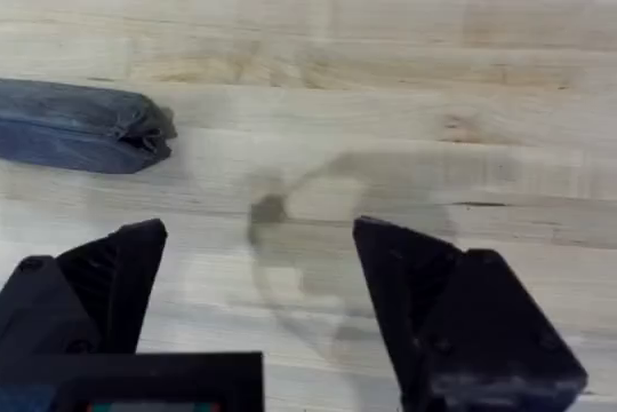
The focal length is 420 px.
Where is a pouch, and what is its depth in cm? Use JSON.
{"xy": [66, 126], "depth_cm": 35.7}
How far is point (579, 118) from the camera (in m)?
0.389
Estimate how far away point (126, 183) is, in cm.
44.3
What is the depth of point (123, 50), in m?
0.440
